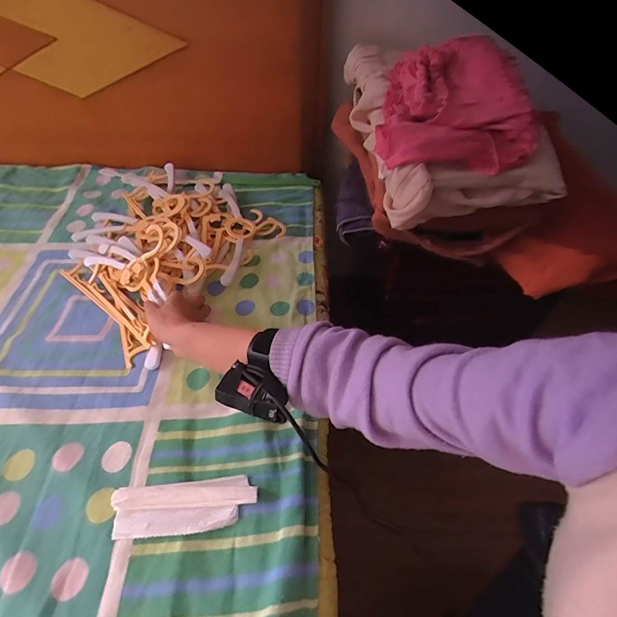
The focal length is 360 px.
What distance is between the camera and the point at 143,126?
0.83 metres

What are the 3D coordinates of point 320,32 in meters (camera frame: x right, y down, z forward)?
(0.021, -0.474, 0.627)

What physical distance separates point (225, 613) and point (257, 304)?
1.318 feet

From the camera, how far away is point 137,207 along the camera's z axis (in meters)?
0.75

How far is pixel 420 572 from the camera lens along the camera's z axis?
76.0 centimetres

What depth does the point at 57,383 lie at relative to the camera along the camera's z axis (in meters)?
0.52

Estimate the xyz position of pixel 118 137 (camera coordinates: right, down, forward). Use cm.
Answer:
(-44.3, -40.0, 85.2)

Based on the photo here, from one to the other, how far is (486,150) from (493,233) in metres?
0.14

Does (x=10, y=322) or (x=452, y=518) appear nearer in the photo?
(x=10, y=322)

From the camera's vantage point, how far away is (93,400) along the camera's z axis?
50.3cm

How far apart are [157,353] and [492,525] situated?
80.5cm

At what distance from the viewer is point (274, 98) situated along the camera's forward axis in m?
0.76

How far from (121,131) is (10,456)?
70.9 centimetres

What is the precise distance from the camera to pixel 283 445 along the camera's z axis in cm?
46.1

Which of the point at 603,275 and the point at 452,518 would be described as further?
the point at 452,518

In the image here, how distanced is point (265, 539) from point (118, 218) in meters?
0.64

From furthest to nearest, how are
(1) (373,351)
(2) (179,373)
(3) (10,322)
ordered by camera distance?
(3) (10,322) → (2) (179,373) → (1) (373,351)

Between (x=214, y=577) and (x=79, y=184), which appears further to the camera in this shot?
(x=79, y=184)

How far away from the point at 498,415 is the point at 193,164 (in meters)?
0.89

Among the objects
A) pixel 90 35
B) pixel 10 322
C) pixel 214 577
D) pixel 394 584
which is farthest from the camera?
pixel 394 584

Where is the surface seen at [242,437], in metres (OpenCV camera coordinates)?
(-0.084, 0.166, 0.469)

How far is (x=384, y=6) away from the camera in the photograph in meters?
0.54

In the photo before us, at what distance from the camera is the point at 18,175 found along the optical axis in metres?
0.85
